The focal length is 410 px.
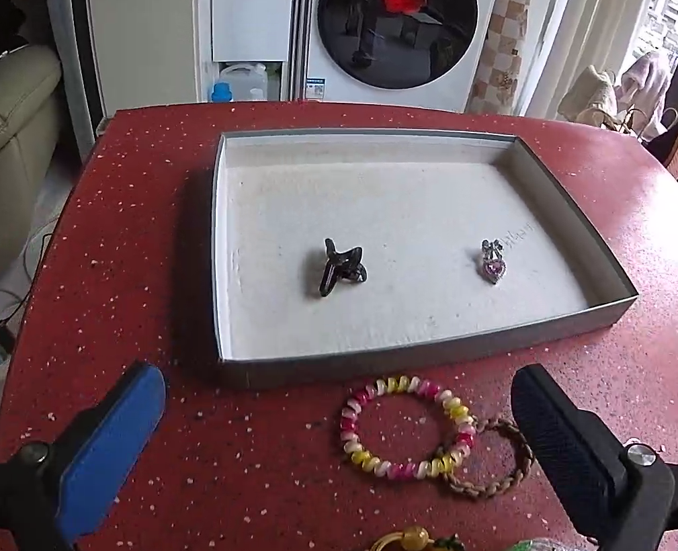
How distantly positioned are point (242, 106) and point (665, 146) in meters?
0.90

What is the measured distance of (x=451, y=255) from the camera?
11.83 inches

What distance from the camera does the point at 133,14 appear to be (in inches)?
27.28

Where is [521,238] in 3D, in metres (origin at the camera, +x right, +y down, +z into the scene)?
(0.153, -0.029, 0.322)

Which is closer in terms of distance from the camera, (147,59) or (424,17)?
(147,59)

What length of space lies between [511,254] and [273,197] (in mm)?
194

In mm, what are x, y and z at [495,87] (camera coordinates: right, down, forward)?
(566, -665, 1304)

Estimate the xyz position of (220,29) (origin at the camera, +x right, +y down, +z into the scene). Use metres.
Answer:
(-0.354, -0.721, 1.035)

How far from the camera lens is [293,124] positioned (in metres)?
0.41

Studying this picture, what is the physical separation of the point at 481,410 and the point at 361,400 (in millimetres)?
72

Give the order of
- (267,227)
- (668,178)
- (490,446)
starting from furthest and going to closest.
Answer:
(668,178) > (267,227) > (490,446)

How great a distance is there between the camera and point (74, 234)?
278 millimetres

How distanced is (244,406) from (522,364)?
174 mm

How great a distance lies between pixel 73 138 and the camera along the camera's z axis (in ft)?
3.24

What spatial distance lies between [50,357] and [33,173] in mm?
743

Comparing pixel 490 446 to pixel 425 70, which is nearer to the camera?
pixel 490 446

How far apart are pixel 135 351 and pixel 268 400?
87mm

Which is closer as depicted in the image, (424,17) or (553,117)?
(424,17)

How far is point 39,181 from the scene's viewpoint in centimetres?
74.3

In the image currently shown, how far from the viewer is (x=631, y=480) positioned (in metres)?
0.06

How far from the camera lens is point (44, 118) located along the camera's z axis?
740mm

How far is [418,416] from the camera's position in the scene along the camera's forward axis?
8.68 inches

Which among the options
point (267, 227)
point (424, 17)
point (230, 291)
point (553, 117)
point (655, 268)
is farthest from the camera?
point (553, 117)
